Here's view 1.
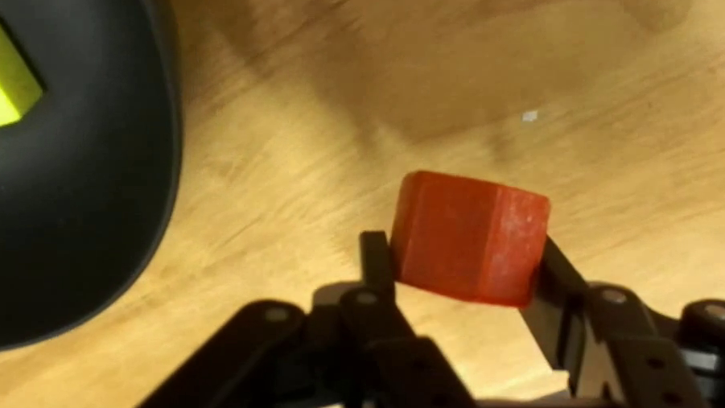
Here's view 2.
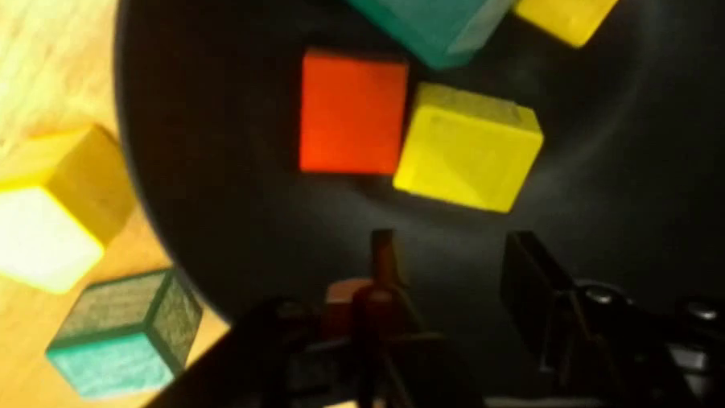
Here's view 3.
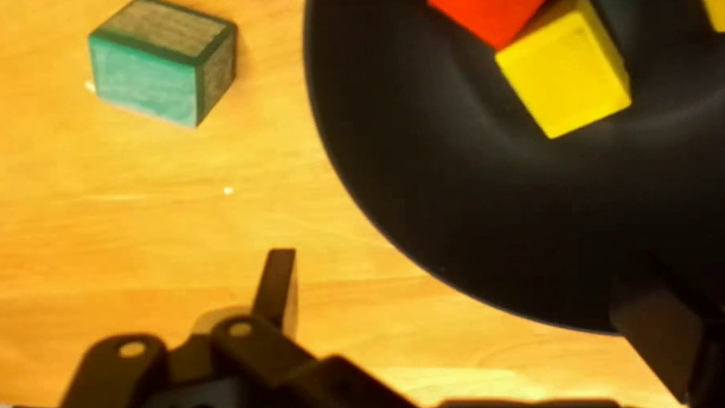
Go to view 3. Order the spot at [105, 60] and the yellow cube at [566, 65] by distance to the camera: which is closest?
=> yellow cube at [566, 65]
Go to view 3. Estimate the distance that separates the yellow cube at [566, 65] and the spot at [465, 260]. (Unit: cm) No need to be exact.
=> 7
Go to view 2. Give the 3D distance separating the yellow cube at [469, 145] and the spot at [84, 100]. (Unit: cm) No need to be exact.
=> 12
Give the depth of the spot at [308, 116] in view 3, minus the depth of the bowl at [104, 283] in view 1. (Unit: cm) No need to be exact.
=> 8
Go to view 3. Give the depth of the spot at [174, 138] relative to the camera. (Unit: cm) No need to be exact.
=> 28
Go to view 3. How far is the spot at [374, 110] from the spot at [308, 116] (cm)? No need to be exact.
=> 7
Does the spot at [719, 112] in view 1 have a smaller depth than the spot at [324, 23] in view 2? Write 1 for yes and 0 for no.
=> 0
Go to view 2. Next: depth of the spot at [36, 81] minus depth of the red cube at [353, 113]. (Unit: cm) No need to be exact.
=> 3
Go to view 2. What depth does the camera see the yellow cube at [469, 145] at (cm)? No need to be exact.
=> 16
